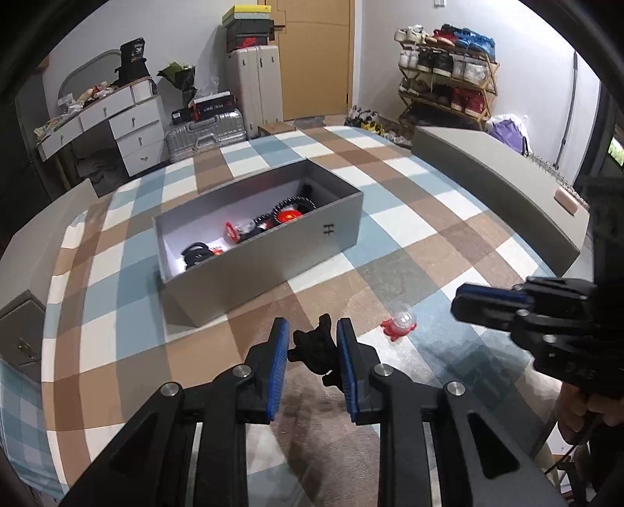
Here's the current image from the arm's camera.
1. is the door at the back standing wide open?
no
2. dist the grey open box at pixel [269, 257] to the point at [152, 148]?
about 163.1 cm
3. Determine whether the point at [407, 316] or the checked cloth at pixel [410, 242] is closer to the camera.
the point at [407, 316]
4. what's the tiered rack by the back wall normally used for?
storing shoes
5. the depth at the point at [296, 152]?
about 42.1 cm
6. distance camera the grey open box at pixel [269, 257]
about 18.9 cm
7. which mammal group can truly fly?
bats
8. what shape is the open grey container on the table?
rectangular
